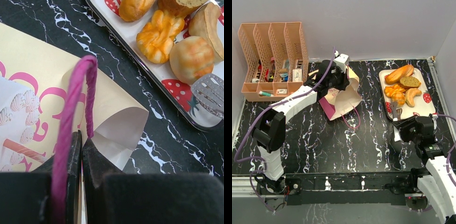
Checking the point at 29,31 against the point at 210,139, the farther from the camera turns out to be the point at 210,139.
From where the picture was taken, the point at 169,61 is about 39 centimeters away.
The point at 33,20 lies at roughly 33 centimeters from the camera.
Relative to the camera, the point at 164,39 sits at a depth of 37 centimeters.
The point at 64,38 appears at a camera distance of 34 centimeters.
Along the camera's viewing axis, the point at 148,69 is 36 centimeters out.
